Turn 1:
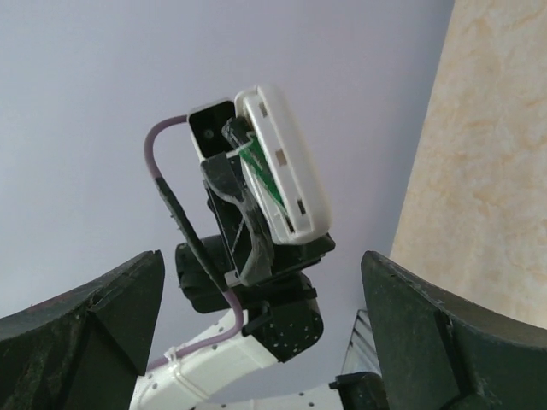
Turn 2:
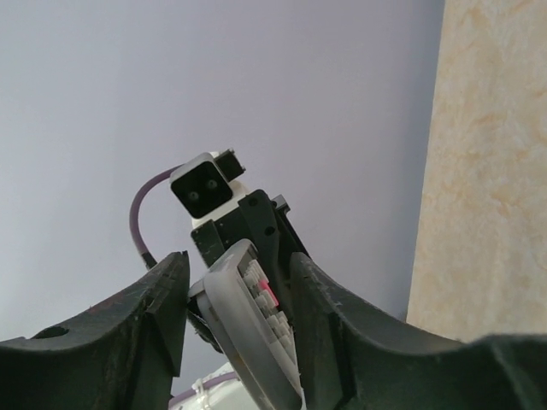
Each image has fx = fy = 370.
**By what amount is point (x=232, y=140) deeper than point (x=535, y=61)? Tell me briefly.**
Something like 10.1 inches.

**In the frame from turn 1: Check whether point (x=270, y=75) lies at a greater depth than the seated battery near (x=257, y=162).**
yep

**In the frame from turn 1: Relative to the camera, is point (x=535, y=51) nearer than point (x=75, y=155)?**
yep

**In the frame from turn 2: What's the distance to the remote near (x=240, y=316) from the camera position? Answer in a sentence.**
Its depth is about 4.5 inches.

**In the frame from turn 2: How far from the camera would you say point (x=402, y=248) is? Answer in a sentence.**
The depth is 30.3 inches.

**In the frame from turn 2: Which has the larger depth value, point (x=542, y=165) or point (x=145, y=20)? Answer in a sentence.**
It would be point (x=145, y=20).

